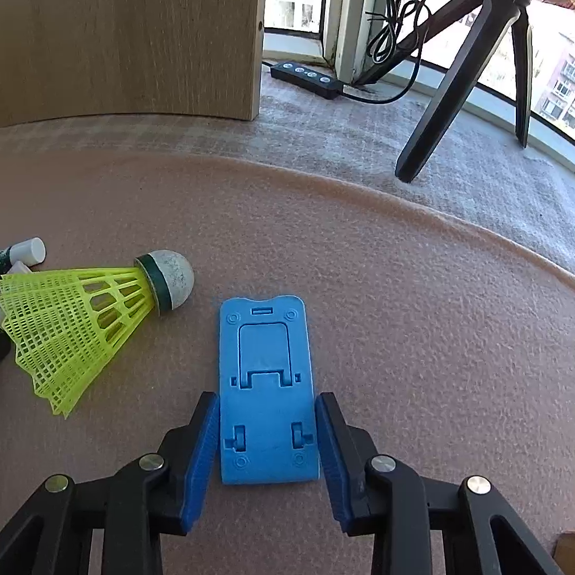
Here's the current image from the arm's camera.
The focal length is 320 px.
Would a 3 inches slot accommodate the flat blue plastic stand widthwise?
A) No
B) Yes
B
Which one is more distant from the lens: the shuttlecock or the black tripod?
A) the shuttlecock
B) the black tripod
B
depth of the power strip
A) 2.2 inches
B) 4.4 inches
C) 16.9 inches
D) 8.6 inches
D
How far into the scene is the flat blue plastic stand, counting from the camera?
A) 4.9 inches
B) 8.8 inches
C) 27.8 inches
D) 15.6 inches
A
